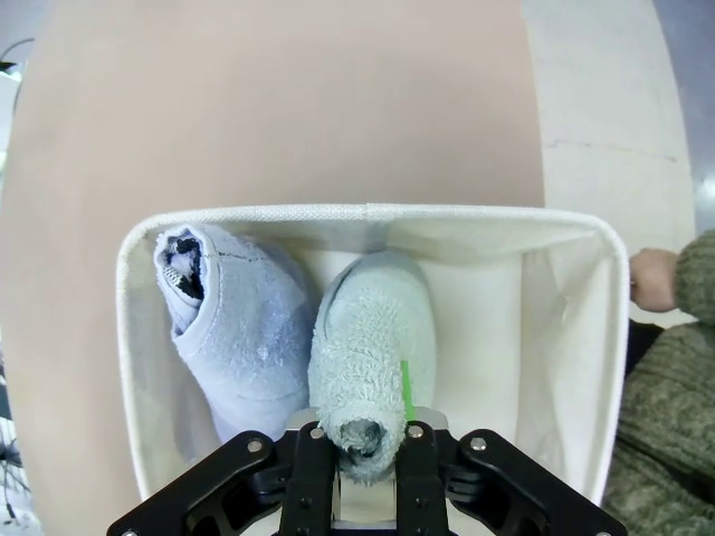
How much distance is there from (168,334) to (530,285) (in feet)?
0.865

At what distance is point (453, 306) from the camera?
32.0 centimetres

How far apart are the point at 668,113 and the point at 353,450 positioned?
1.729 meters

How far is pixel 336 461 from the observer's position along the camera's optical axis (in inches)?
3.86

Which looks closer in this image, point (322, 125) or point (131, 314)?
point (131, 314)

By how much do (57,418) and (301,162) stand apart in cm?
39.0

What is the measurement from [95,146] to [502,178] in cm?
39.5

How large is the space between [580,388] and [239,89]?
1.187ft

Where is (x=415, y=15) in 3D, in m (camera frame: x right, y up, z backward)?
(0.053, 0.246, -0.322)

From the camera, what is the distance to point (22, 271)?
34.7 centimetres

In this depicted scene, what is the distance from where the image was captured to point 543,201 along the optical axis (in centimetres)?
32.0

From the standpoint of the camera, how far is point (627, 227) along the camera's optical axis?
1158 millimetres

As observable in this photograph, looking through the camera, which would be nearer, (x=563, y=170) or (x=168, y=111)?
(x=168, y=111)

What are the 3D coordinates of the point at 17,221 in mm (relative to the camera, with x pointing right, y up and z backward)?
(-396, 65, -346)

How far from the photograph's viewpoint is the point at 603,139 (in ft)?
3.782

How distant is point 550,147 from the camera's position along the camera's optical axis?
45.82 inches

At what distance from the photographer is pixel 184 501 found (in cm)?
7.8

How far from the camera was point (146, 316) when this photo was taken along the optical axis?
8.60 inches

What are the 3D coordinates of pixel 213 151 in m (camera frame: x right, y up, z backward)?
(-0.129, 0.112, -0.333)

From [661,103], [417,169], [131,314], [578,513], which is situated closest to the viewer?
[578,513]

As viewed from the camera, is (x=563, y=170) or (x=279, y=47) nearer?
(x=279, y=47)

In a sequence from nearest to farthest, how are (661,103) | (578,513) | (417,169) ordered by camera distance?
(578,513) < (417,169) < (661,103)

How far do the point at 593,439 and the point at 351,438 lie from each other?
186 mm
